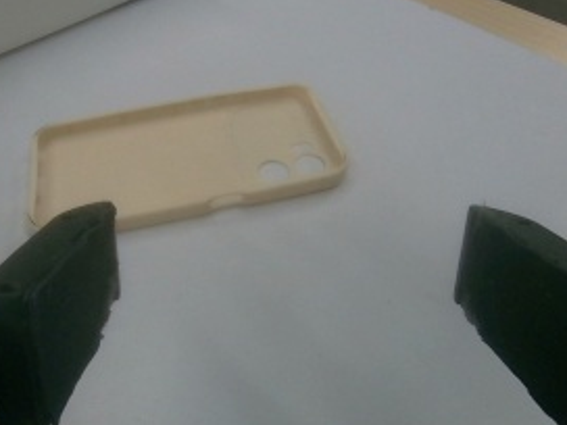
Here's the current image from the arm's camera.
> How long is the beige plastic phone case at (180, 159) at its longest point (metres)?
0.170
